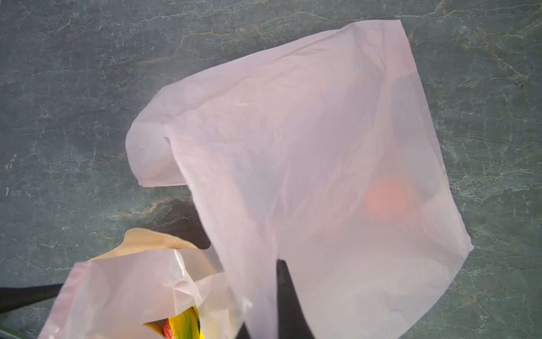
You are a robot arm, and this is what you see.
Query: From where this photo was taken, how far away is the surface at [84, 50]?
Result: 38.5 cm
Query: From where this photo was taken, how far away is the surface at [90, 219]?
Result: 35.0 cm
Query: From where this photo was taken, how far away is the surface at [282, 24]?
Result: 32.9 cm
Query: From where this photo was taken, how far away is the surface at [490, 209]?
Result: 26.4 cm
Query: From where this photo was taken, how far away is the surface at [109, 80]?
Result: 37.1 cm
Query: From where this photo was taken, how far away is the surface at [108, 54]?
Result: 37.6 cm
